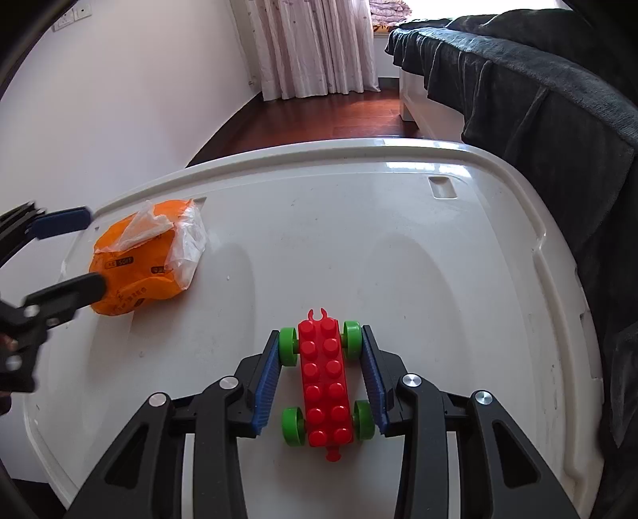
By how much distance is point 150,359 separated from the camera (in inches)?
5.23

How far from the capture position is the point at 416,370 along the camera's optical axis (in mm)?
110

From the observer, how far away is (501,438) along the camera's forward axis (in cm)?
4.7

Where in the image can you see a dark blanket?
[538, 100]

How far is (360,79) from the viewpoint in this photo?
1215 mm

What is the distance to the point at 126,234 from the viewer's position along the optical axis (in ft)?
0.439

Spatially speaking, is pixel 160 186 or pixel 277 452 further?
pixel 160 186

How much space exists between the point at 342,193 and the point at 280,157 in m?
0.088

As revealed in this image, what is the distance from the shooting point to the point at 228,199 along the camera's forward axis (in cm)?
20.8

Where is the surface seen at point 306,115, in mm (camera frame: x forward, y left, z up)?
(1181, 89, 924)

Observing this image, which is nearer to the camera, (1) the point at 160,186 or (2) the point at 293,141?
(1) the point at 160,186

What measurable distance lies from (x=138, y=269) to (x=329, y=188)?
160 mm

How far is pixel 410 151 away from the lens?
20.2 cm

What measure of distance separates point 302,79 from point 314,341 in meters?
1.754

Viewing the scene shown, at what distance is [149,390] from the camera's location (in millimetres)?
121

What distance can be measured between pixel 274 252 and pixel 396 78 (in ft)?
6.069

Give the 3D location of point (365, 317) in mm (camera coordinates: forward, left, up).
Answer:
(130, -23, -22)

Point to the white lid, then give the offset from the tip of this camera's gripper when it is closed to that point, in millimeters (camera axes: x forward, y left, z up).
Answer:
(359, 224), offset (37, -25, 73)

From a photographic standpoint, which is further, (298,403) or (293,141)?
(293,141)
